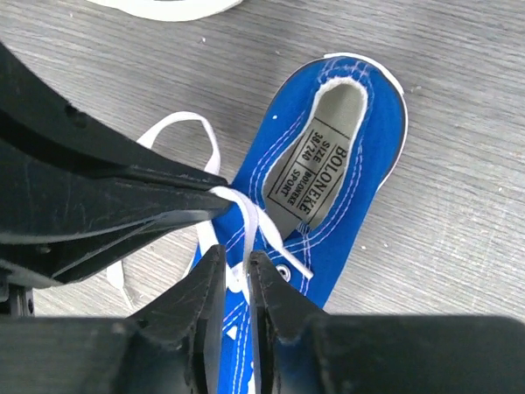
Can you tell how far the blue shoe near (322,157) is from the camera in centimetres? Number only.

16.2

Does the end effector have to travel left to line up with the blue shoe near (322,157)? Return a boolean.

False

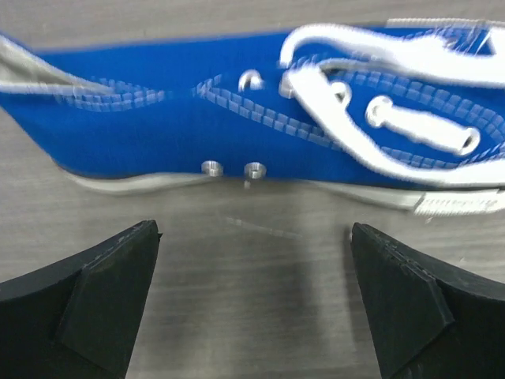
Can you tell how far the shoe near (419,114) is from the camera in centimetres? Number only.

11.6

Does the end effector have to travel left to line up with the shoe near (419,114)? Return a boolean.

False

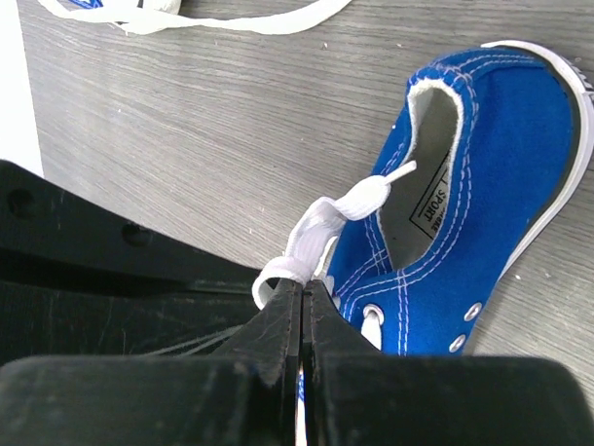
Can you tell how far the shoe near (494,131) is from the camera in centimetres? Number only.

11.0

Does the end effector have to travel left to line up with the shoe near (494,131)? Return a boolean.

False

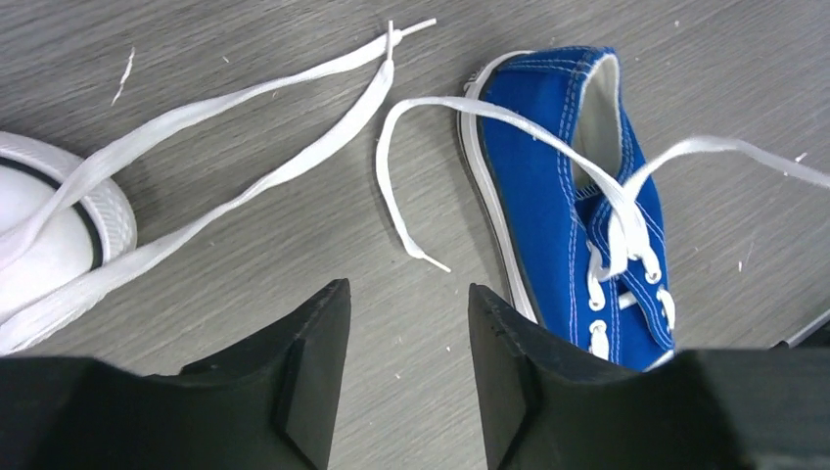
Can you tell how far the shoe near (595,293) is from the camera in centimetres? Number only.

22.8

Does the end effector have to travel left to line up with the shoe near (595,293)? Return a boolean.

False

